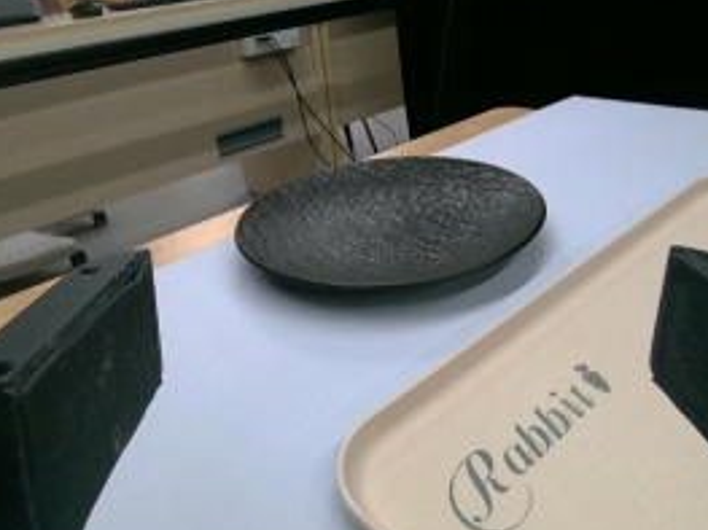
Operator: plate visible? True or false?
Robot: true
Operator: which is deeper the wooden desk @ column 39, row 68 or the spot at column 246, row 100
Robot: the spot at column 246, row 100
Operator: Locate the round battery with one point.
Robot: round battery not found
